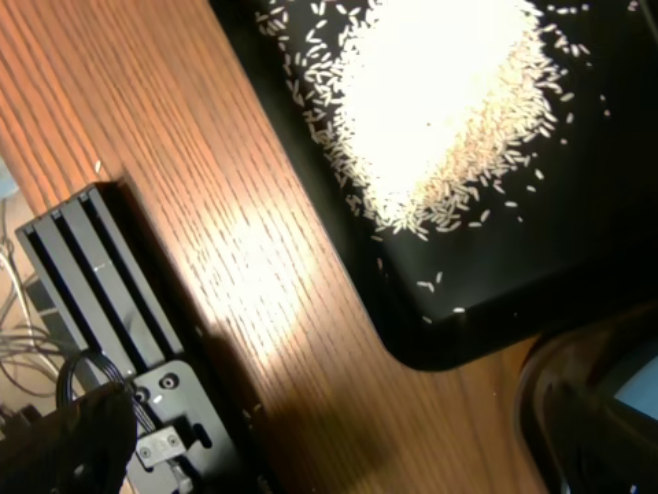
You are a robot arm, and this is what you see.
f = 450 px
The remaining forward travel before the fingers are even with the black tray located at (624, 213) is 0.13 m.
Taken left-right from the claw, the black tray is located 0.14 m right.
